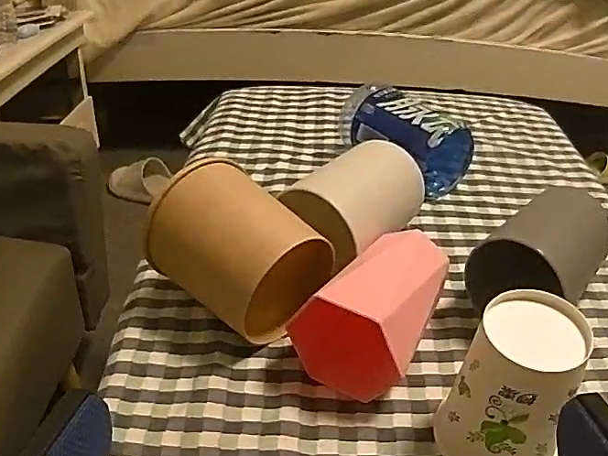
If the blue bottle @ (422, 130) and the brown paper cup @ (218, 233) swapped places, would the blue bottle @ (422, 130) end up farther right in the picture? no
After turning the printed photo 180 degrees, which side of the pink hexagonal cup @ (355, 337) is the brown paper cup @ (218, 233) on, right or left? right
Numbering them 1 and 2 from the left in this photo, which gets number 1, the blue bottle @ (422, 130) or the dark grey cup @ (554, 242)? the blue bottle
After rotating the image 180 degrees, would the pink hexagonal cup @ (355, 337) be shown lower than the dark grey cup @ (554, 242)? no
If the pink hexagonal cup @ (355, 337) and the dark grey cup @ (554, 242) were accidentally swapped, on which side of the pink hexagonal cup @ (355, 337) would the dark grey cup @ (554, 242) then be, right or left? left
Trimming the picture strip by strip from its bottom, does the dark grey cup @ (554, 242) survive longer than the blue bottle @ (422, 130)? no
